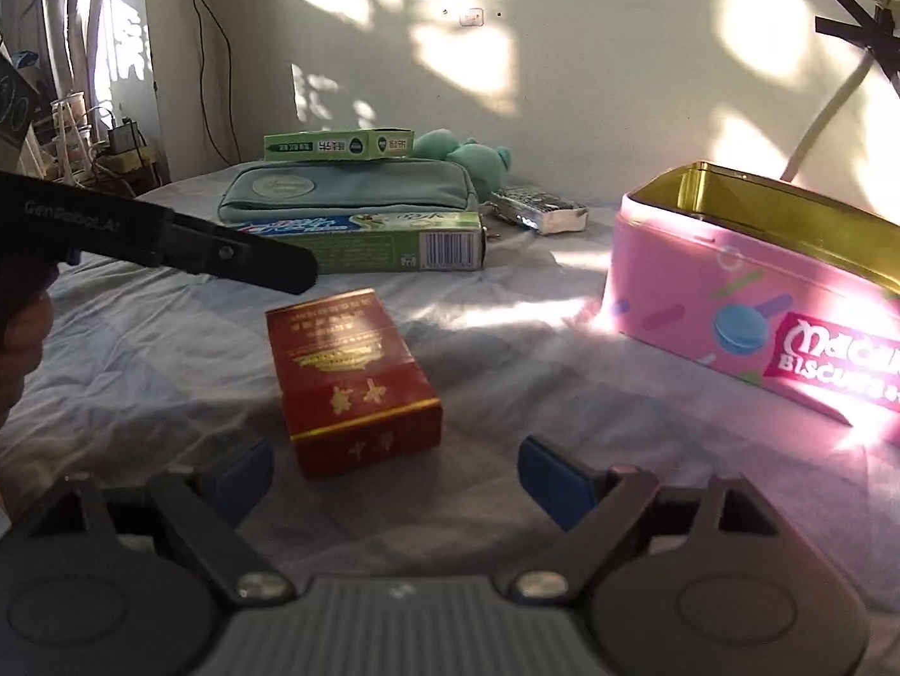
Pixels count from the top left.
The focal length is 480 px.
(1) Suppose the image is cut in two down the middle and only the right piece is saved. Is the pouch in the saved piece?
Solution: No.
(2) Is a right pan the correct fix for the pouch being off-centre?
Solution: No.
